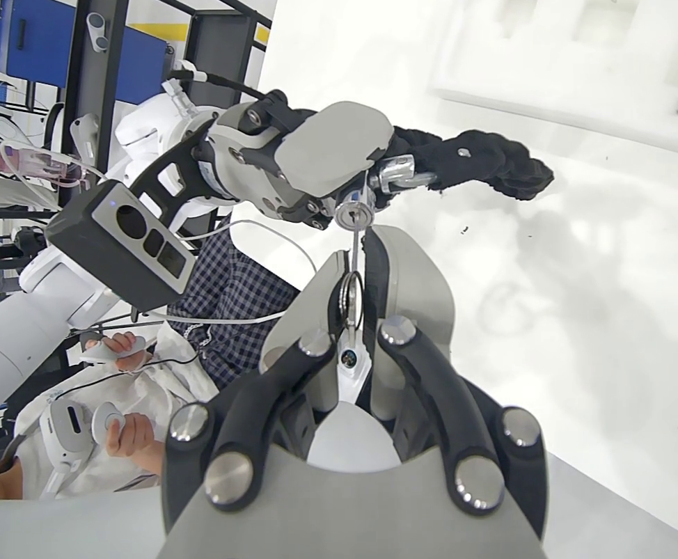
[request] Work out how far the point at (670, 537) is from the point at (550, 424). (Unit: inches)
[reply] 34.4 inches.
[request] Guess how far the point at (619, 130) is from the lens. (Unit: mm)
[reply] 285 millimeters.
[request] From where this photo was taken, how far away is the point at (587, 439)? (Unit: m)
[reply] 0.362 meters.
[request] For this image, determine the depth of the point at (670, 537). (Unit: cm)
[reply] 75.9 centimeters.
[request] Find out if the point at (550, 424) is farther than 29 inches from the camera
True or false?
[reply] False.
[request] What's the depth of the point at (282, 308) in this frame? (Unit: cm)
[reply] 81.0 centimeters.
